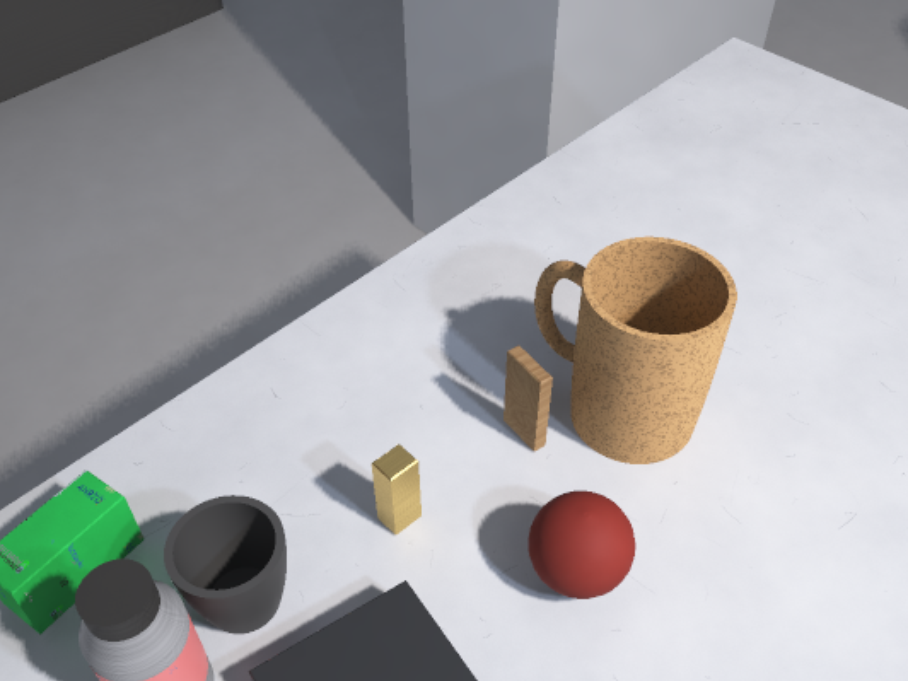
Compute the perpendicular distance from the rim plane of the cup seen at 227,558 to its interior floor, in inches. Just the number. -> 1.8
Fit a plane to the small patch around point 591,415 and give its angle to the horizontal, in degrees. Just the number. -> 87
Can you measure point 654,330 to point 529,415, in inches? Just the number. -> 3.7
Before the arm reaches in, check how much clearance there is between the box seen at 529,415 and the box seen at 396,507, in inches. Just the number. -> 3.0
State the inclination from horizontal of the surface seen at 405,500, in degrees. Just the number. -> 90
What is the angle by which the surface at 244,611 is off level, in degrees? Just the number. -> 81
